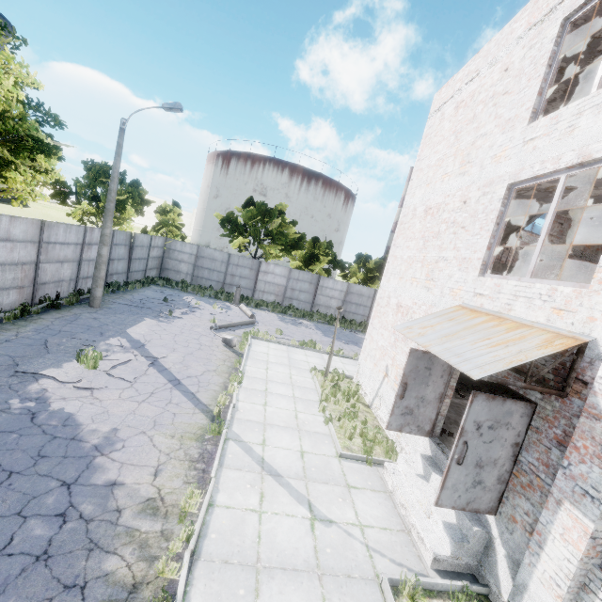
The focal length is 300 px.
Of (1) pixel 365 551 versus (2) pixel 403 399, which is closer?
(1) pixel 365 551

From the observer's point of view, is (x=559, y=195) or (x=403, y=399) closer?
(x=559, y=195)

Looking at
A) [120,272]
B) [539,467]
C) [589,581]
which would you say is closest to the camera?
[589,581]

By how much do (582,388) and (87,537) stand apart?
7702 millimetres

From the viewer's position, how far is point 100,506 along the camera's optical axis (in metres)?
5.02

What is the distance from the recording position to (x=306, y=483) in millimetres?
6691

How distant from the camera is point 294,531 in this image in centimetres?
545

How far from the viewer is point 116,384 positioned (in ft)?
28.5

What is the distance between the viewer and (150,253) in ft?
80.6

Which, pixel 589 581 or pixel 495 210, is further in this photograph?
pixel 495 210

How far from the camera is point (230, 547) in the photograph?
488 centimetres

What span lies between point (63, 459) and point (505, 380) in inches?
311

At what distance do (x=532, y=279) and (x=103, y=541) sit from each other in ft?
28.1

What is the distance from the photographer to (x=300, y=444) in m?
8.06

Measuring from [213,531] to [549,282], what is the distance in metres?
7.36

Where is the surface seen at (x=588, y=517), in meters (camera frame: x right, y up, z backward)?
(3.70, -2.79, -3.88)

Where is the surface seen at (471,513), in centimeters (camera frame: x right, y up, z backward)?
(326, -405, -575)

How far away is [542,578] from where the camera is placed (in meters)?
4.23

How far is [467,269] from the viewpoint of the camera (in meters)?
7.70

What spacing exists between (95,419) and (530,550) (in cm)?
865

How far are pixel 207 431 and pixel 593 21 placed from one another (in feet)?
42.8

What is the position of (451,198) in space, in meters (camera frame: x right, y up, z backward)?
(4.59, 3.15, -9.21)

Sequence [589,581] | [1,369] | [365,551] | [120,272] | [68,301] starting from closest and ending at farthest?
1. [589,581]
2. [365,551]
3. [1,369]
4. [68,301]
5. [120,272]
